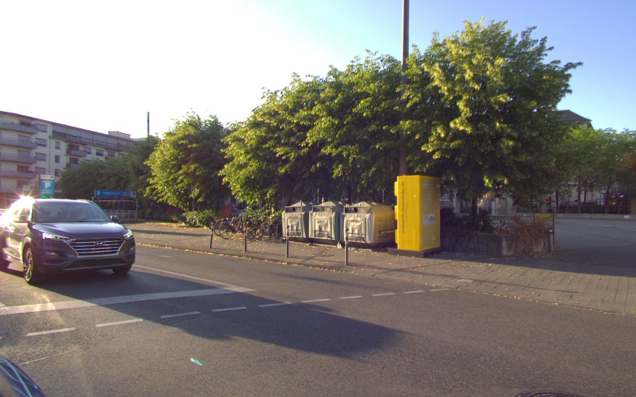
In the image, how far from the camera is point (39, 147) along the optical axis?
74.6 m

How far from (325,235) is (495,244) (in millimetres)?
5657

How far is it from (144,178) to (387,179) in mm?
26719

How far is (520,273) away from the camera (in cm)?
926

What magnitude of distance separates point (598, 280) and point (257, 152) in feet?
45.4

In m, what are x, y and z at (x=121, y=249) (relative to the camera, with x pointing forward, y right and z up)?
(8.30, -4.33, -1.08)

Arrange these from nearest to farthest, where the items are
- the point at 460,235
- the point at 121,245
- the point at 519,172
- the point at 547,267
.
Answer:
the point at 121,245
the point at 547,267
the point at 519,172
the point at 460,235

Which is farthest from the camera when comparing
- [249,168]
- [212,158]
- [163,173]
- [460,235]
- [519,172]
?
[212,158]

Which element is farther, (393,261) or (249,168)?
(249,168)

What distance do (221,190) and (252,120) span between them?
6.97 meters

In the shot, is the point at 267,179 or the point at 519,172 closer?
the point at 519,172

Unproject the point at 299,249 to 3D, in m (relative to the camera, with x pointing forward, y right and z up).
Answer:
(14.17, -0.71, -1.86)

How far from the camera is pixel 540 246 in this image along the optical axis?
11.9m

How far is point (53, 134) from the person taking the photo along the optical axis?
3052 inches

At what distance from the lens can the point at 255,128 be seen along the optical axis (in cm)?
1845

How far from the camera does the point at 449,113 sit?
1192cm

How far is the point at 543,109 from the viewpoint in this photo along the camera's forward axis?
1028 centimetres

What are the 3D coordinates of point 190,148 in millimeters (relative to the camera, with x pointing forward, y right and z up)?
(24875, -8400, 3197)

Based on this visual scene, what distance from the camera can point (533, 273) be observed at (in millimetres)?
9283

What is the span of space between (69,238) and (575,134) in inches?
545

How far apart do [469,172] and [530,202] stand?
1945 millimetres

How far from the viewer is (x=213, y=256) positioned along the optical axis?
12.6 metres

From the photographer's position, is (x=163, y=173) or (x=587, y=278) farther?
(x=163, y=173)
